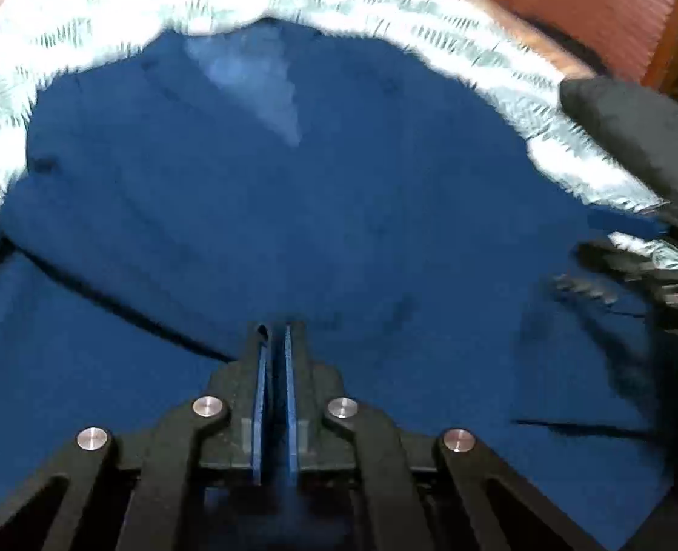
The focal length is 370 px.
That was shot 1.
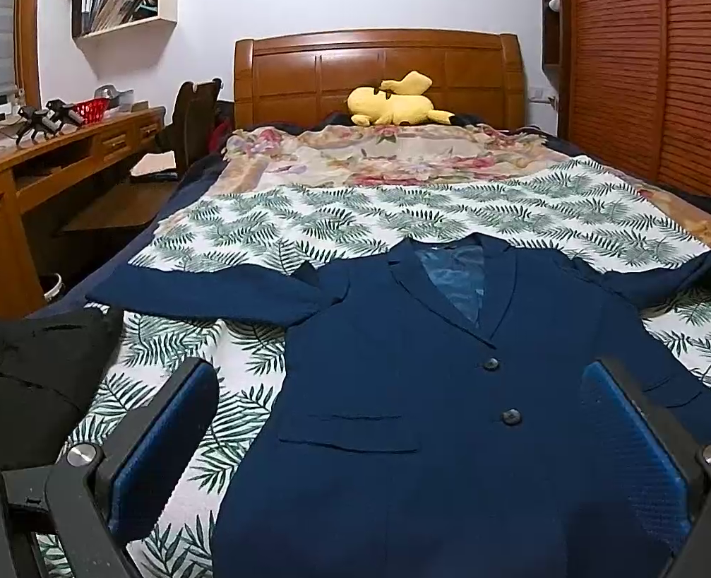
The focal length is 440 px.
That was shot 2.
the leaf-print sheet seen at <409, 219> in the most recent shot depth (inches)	35
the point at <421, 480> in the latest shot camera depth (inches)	12
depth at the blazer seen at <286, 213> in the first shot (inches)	8
